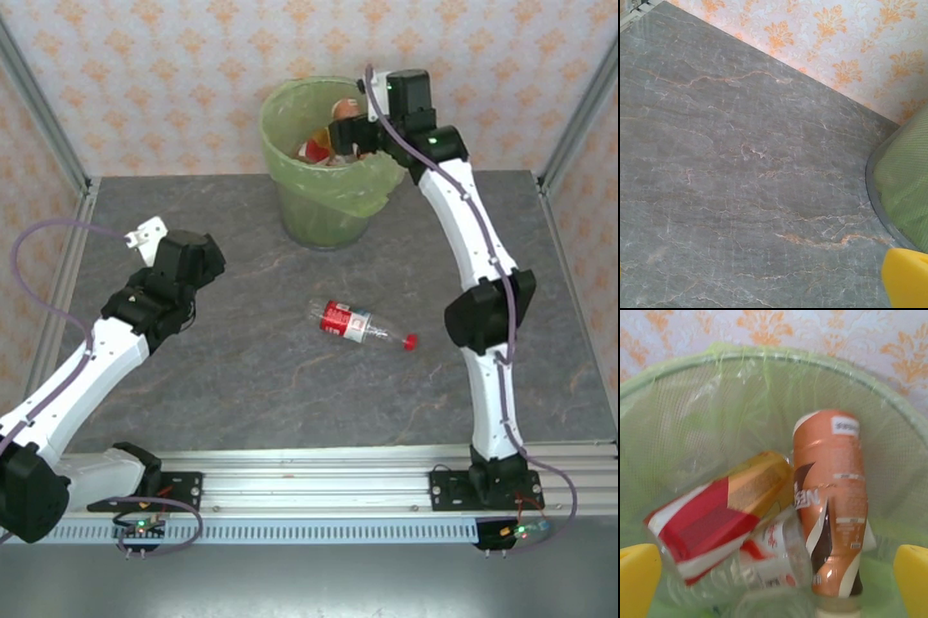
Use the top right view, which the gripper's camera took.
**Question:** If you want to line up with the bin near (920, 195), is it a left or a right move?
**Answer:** For the bin near (920, 195), it's right.

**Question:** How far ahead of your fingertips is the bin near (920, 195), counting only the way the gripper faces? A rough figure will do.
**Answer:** Looks like 21 cm.

